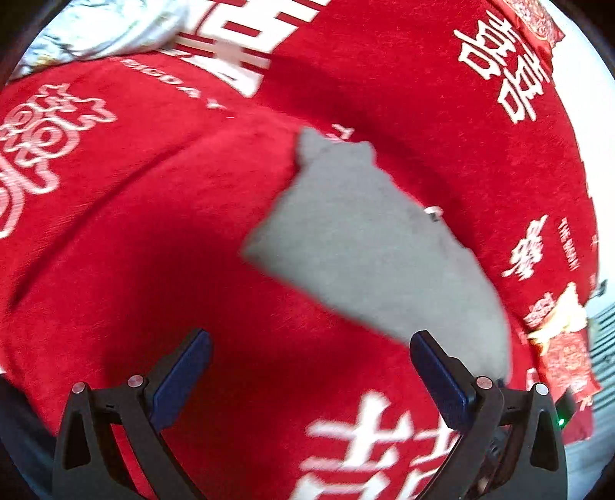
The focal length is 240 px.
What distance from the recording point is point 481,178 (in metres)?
0.356

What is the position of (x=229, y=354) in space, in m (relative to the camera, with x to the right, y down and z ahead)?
(-0.041, 0.047, 0.110)

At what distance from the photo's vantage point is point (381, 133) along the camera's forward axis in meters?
0.356

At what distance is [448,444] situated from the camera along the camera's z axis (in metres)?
0.151

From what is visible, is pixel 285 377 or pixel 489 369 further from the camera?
pixel 489 369

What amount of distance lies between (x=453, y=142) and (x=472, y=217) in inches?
6.54

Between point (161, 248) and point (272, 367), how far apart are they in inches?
3.64

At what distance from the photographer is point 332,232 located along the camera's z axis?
174mm

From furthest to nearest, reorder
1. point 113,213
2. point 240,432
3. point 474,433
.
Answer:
point 113,213 > point 240,432 > point 474,433

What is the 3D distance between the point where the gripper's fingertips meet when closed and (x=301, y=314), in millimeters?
11

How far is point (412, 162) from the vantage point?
37.8 cm

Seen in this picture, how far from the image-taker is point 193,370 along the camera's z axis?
0.085 metres

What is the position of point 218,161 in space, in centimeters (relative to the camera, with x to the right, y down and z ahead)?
(-8.0, -8.8, 18.2)

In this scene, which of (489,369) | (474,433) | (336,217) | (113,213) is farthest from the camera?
(489,369)

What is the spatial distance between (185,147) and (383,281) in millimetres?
220

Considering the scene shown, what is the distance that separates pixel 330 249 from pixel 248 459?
142mm

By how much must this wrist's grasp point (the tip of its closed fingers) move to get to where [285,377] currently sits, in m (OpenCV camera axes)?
(-0.013, 0.027, -0.014)

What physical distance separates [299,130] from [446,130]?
26.0 centimetres

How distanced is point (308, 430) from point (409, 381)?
0.091 meters

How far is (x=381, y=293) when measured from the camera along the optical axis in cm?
17.5

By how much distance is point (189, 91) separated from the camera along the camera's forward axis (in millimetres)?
224

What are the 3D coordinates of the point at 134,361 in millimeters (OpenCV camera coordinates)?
(-85, 48, 84)

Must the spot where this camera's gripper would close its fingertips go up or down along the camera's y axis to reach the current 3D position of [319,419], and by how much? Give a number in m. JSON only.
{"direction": "down", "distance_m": 0.054}

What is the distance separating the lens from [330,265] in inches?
6.37

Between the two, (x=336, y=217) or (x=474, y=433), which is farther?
(x=336, y=217)

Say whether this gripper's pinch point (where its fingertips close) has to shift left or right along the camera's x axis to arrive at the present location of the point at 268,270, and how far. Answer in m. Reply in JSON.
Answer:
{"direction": "left", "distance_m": 0.025}

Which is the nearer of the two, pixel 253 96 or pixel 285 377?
pixel 285 377
